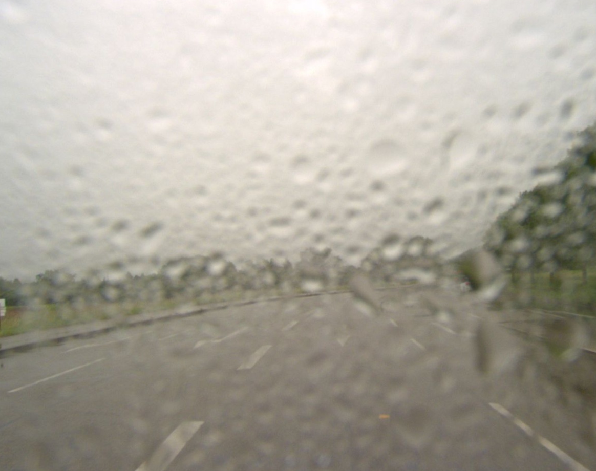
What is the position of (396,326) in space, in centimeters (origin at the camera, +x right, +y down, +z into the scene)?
(325, 304, 1495)

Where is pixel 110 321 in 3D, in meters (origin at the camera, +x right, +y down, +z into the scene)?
(-8.10, 3.83, 20.47)

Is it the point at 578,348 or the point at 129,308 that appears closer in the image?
the point at 578,348

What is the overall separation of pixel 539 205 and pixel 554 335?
40.4m

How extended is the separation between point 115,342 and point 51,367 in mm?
3835

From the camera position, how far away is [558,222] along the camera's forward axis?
1527 inches

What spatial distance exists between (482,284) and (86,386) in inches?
1409

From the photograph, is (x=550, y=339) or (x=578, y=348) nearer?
(x=578, y=348)

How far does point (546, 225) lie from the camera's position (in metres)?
46.6

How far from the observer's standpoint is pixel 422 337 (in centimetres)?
1231

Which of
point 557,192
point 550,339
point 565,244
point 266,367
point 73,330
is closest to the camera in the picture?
point 266,367

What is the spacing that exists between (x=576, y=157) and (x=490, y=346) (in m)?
29.0

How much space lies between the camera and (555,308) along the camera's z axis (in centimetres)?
2645

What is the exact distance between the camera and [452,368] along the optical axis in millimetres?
7975

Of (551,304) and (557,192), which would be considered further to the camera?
(557,192)

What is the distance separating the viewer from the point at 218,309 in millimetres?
28225

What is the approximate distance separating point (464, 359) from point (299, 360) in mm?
3263

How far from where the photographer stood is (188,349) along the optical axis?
11.8m

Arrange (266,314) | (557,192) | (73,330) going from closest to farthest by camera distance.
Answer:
(73,330), (266,314), (557,192)

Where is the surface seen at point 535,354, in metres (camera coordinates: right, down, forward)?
(4.86, 2.44, 9.08)

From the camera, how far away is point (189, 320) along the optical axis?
68.8ft

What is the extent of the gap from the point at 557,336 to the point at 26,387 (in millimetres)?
12053

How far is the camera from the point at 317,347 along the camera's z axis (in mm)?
10999
